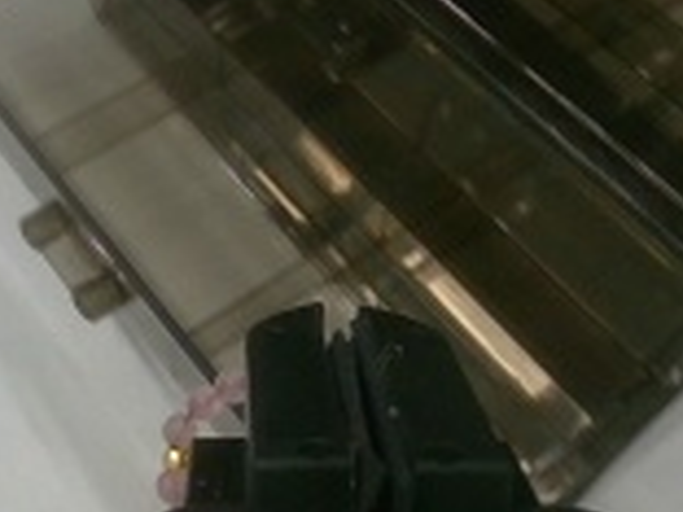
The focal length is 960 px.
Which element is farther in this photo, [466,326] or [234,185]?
[234,185]

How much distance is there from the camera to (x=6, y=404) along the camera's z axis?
0.254 m

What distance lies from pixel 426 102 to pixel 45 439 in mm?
133

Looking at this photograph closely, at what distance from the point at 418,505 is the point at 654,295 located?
12.6 centimetres

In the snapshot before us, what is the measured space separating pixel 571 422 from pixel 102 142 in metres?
0.177

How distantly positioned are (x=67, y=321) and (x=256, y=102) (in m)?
0.084

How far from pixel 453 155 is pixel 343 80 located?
3.7 centimetres

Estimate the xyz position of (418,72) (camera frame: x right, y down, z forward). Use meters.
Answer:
(0.016, -0.040, 0.219)

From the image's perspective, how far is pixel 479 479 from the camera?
0.079 m

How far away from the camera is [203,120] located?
1.019ft

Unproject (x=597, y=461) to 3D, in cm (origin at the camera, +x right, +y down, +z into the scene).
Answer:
(5.9, 4.8, 22.4)

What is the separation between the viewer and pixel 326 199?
272mm

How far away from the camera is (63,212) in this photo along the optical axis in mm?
232

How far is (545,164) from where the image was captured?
20.0cm

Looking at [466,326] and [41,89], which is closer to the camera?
[466,326]

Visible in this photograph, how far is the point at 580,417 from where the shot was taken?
0.214 m

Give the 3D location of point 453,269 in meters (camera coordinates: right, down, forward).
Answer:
(0.027, 0.004, 0.239)

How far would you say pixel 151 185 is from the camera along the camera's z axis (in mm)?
304

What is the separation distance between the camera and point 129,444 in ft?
0.828
